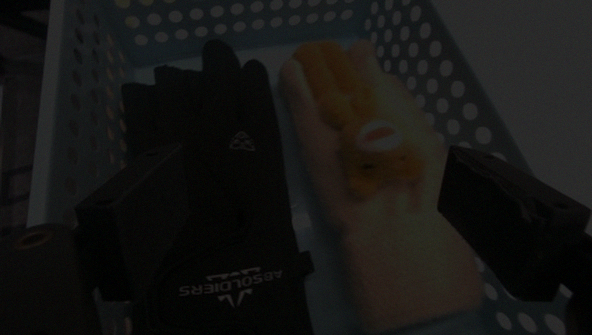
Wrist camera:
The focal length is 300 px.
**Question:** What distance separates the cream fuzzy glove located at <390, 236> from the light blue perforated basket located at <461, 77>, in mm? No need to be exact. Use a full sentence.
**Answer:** A string stretched from the cream fuzzy glove located at <390, 236> to the light blue perforated basket located at <461, 77> would measure 96 mm.

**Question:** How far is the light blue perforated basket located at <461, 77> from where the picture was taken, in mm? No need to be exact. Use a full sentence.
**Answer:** The distance from the camera to the light blue perforated basket located at <461, 77> is 166 mm.

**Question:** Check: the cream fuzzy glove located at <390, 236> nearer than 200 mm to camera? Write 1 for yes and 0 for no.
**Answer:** 1

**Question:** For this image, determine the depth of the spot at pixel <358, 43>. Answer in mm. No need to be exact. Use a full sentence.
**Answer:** The estimated depth of the spot at pixel <358, 43> from the camera is 228 mm.

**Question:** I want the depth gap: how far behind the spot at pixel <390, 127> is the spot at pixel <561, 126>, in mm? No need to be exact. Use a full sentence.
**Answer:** The distance from the camera to the spot at pixel <561, 126> exceeds that to the spot at pixel <390, 127> by 93 mm.

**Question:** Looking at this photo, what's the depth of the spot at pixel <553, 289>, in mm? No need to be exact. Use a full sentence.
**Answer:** The distance from the camera to the spot at pixel <553, 289> is 69 mm.

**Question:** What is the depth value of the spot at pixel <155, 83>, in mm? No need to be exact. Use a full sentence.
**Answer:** The estimated depth of the spot at pixel <155, 83> from the camera is 195 mm.

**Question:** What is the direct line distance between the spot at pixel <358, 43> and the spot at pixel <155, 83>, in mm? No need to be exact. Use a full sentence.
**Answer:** As the crow flies, the spot at pixel <358, 43> to the spot at pixel <155, 83> is 147 mm.

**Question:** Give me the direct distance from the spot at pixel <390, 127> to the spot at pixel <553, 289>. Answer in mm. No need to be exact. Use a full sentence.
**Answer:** The spot at pixel <390, 127> and the spot at pixel <553, 289> sit about 102 mm from each other.

